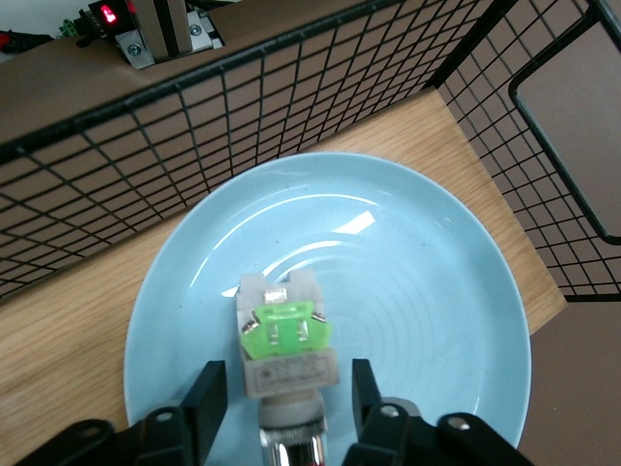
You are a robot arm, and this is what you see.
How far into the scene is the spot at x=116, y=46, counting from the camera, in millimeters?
345 millimeters.
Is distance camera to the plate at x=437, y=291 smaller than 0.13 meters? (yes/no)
No.
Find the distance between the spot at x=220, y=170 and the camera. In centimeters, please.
19.9 centimeters.
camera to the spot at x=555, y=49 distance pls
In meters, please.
0.159 meters.
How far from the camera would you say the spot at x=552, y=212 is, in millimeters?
426 millimeters.
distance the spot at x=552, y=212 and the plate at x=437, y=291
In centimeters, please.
31.2 centimeters.
